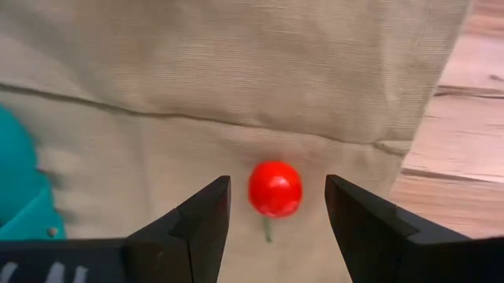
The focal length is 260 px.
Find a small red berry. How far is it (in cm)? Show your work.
Location: (276, 188)
Opposite edges: (275, 161), (275, 217)
Apparent span = 217 - 161 = 56 px
True span: about 2.4 cm
Distance from the camera = focal length * true span / apparent span = 260 * 2.4 / 56 = 11.1 cm
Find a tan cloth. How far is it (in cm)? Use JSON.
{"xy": [165, 91], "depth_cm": 11.0}
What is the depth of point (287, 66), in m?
0.10
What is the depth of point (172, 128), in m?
0.12
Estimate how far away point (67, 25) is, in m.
0.10
